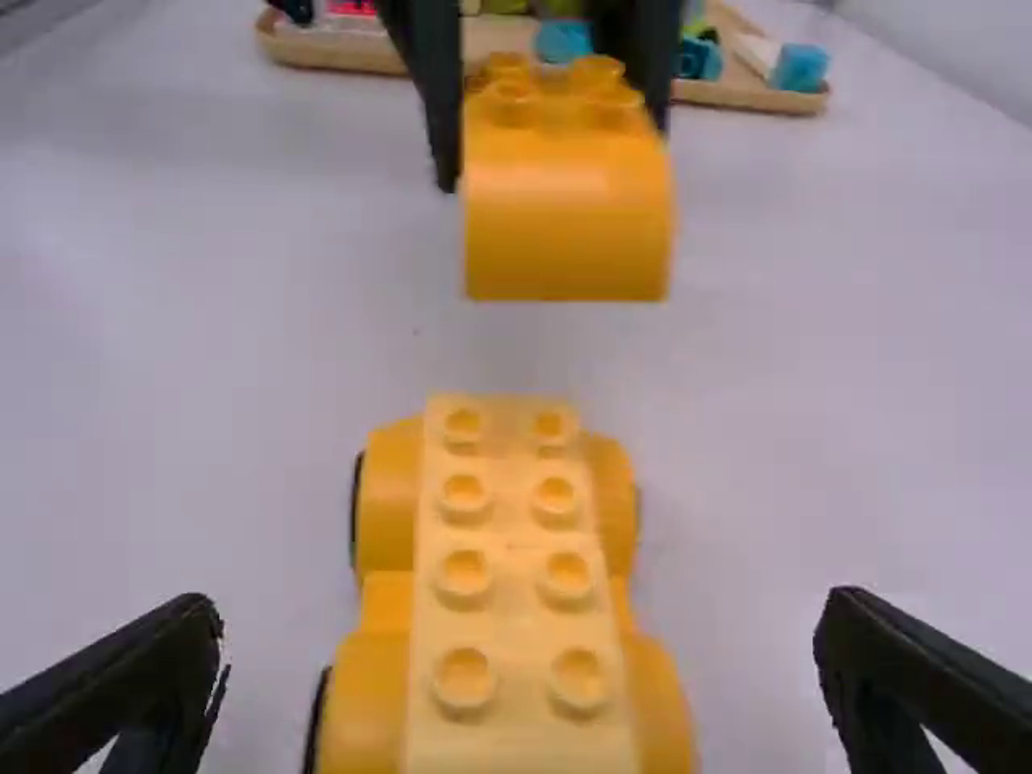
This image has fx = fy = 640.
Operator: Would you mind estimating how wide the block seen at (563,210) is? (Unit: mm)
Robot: about 31 mm
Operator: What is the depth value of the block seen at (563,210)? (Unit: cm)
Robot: about 9 cm
